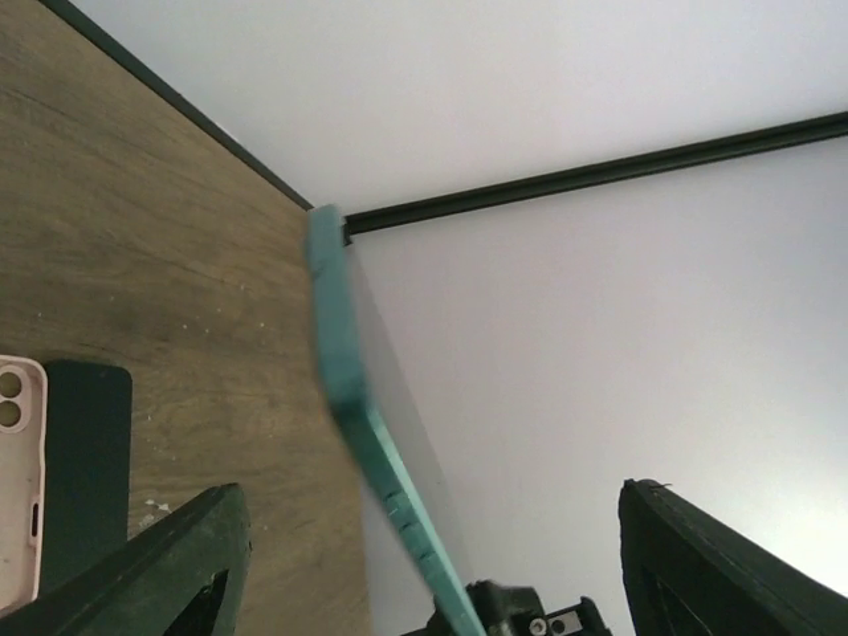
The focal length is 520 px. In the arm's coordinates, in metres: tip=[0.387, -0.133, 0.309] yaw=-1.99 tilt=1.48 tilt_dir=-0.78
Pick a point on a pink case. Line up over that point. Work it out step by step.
Pink case: pixel (24, 387)
Going straight down, the gripper lands at: (403, 515)
Offset right in the picture ≈ 0.098 m, after correcting for the viewing angle (in raw pixels, the point is left of the landing spot)
Offset up in the picture ≈ 0.155 m
Picture right, in the arm's axes = (cos(yaw), sin(yaw)) = (cos(-1.99), sin(-1.99)) = (-0.407, -0.913)
Picture up, in the arm's axes = (-sin(yaw), cos(yaw)) = (0.913, -0.407)
Move = offset right × picture right + offset up × picture up = 0.098 × (-0.407, -0.913) + 0.155 × (0.913, -0.407) = (0.102, -0.153) m
Goal = tip + move = (0.387, -0.133) + (0.102, -0.153) = (0.489, -0.286) m
Length of the move = √(0.102² + (-0.153)²) = 0.184 m
Lined up before moving (within 0.02 m)? 0.184 ≥ 0.02, so no
